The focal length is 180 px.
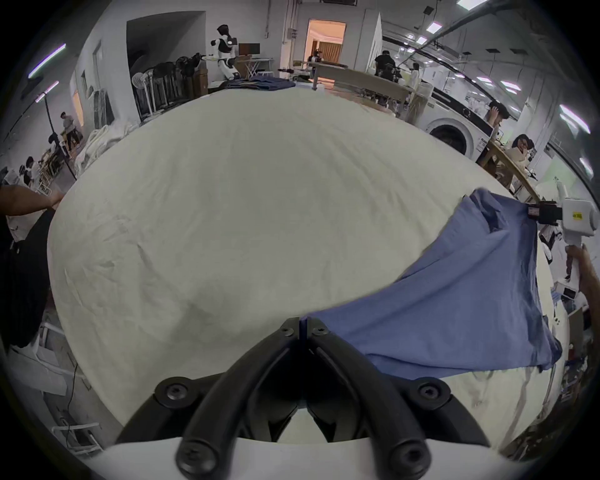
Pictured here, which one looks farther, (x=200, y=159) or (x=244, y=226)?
(x=200, y=159)

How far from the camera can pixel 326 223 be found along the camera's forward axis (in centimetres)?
19.1

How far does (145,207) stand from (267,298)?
0.668ft

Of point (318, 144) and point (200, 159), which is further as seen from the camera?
point (318, 144)

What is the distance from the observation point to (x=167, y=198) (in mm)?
186

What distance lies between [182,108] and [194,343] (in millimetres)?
706

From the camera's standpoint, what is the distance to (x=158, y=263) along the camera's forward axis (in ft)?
0.462

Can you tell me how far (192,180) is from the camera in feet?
0.683

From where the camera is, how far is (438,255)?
0.608ft

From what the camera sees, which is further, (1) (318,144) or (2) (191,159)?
(1) (318,144)

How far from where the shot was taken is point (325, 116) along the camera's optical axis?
0.408m

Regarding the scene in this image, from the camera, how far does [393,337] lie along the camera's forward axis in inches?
5.37

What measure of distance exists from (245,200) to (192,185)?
0.274 ft

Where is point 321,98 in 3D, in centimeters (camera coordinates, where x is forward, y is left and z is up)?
(56.3, -8.5, 56.7)

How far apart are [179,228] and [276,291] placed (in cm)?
12.7

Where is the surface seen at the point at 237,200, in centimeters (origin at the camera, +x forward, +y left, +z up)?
(19.5, 7.3, 4.6)

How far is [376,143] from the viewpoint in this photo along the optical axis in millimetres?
342

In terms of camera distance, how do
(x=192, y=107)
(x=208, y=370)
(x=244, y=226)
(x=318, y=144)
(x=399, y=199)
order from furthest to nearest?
(x=192, y=107), (x=318, y=144), (x=399, y=199), (x=244, y=226), (x=208, y=370)

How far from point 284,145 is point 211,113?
293 millimetres

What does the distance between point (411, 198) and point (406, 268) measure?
5.33 inches

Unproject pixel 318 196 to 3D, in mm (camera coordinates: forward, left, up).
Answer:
(212, -23, 54)

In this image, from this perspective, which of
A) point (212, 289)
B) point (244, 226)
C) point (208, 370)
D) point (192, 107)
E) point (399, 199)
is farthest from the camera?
point (192, 107)

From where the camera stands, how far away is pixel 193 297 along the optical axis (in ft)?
0.431
